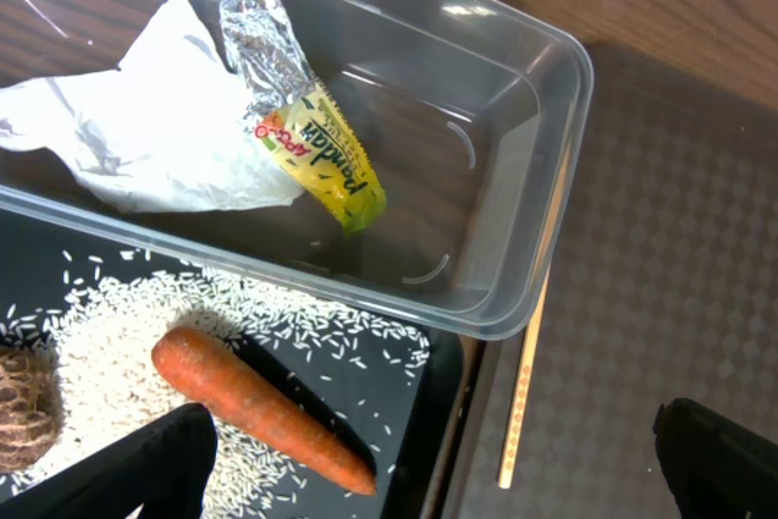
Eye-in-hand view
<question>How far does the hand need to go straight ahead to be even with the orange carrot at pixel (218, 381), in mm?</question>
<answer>That'd be 103mm.</answer>
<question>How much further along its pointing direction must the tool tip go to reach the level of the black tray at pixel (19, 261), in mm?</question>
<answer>134mm or so.</answer>
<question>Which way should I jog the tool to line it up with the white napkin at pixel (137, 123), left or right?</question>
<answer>I'd say left.</answer>
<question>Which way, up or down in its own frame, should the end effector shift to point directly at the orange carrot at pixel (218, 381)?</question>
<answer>In the end effector's frame, pointing straight at the orange carrot at pixel (218, 381) requires the gripper to move down.</answer>
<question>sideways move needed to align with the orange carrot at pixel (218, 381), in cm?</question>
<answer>I'd say 10.4cm left.</answer>
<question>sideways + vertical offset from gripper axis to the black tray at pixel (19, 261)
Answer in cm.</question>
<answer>To center the black tray at pixel (19, 261) on the tool axis, the gripper moves 20.6cm left and 2.9cm down.</answer>
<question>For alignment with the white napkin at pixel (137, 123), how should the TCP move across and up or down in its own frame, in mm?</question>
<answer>The sideways and vertical offset from the gripper's axis to the white napkin at pixel (137, 123) is 149mm left and 32mm up.</answer>
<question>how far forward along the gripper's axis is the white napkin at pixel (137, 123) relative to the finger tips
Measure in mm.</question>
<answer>About 167mm along the axis.</answer>
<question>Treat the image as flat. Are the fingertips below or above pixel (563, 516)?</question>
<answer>The fingertips appear above pixel (563, 516) in the image.</answer>
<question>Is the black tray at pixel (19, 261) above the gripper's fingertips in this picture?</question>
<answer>Yes.</answer>
